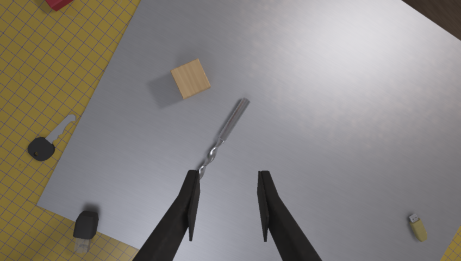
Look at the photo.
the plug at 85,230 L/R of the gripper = left
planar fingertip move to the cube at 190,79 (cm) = 3.3 to the left / 4.4 up
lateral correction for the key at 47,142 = left
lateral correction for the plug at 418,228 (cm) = 20.8 to the right
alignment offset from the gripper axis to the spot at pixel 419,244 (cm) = 21.6 to the right / 14.4 down
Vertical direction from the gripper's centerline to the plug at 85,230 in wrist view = down
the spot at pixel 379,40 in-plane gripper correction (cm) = 15.4 to the right / 7.0 up
